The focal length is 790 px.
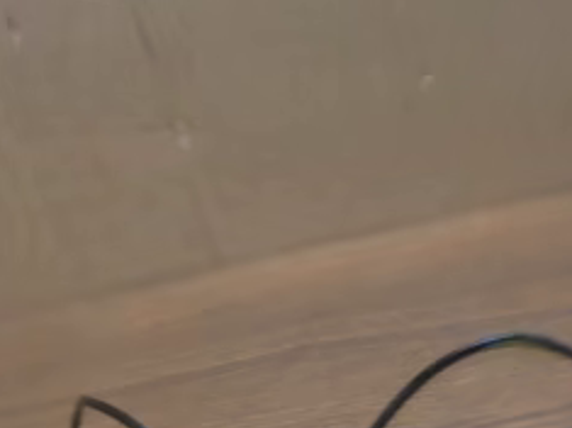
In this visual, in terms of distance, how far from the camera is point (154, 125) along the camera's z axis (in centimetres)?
62.3

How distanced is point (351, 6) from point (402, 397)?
0.957 feet

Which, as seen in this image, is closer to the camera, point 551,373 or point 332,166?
point 551,373

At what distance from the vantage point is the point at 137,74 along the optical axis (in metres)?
0.611

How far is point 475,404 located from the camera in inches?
15.75

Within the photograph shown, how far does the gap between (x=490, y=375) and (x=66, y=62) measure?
395mm

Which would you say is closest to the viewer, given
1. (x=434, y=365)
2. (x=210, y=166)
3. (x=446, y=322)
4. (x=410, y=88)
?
(x=434, y=365)

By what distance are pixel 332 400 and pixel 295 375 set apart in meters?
0.041

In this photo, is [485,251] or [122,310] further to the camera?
[122,310]

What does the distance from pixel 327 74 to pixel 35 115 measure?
23.4 cm

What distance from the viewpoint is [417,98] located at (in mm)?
594

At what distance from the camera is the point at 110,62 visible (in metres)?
0.610

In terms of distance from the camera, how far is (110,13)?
23.53 inches

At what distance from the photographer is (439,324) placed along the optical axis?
18.89 inches

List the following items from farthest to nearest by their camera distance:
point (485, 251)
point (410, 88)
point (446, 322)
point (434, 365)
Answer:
1. point (410, 88)
2. point (485, 251)
3. point (446, 322)
4. point (434, 365)

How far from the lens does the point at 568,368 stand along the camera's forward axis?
0.406 meters

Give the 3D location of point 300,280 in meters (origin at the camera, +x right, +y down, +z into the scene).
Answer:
(0.011, 0.051, 0.593)

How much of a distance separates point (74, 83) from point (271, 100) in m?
0.154

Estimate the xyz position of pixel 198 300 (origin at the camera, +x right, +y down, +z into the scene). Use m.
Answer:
(-0.068, 0.068, 0.612)

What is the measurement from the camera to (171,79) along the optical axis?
609mm

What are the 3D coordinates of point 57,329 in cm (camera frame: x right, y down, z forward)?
(-18.6, 9.5, 63.5)

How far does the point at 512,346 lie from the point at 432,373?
4.7cm

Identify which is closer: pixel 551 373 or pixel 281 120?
pixel 551 373
